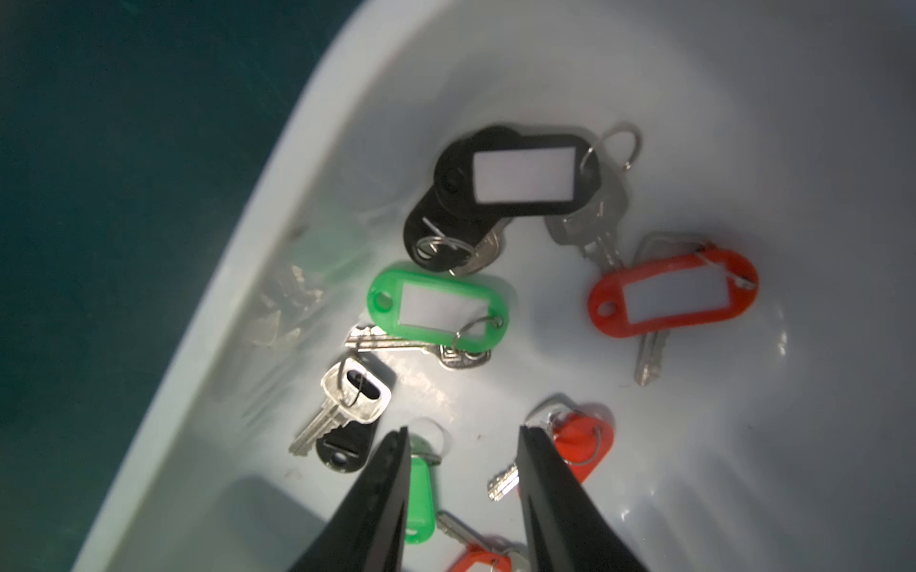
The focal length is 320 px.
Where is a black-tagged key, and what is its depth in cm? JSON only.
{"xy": [504, 173], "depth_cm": 9.4}
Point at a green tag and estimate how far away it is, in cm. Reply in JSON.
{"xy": [421, 306], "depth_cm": 10.9}
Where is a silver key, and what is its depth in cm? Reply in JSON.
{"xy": [348, 406], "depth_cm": 12.4}
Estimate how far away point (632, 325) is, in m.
0.11
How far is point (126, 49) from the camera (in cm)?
10.2
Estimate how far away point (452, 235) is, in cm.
10.1
